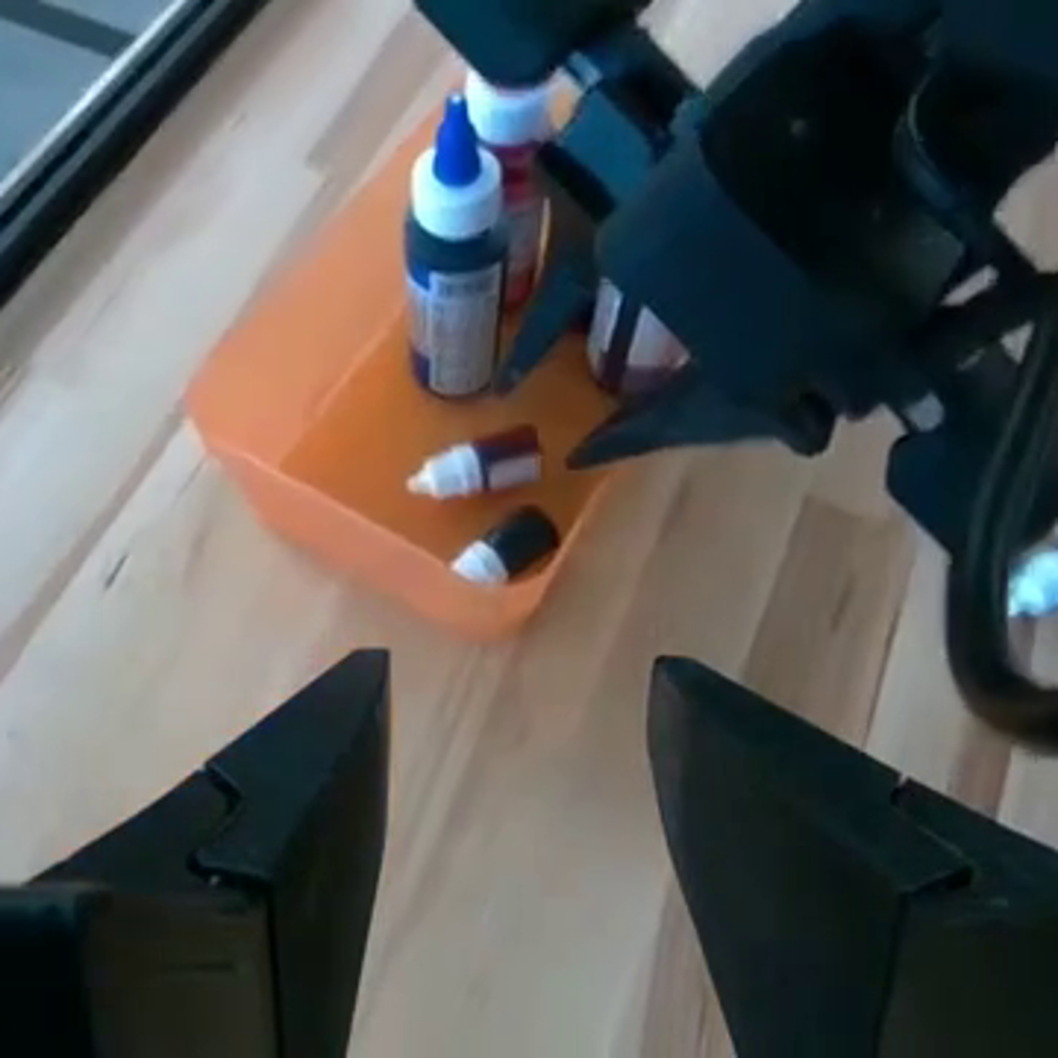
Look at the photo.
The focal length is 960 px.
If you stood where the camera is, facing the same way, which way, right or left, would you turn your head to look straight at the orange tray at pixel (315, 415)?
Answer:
Left.
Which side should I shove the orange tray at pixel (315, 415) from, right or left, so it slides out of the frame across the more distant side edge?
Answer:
Left.
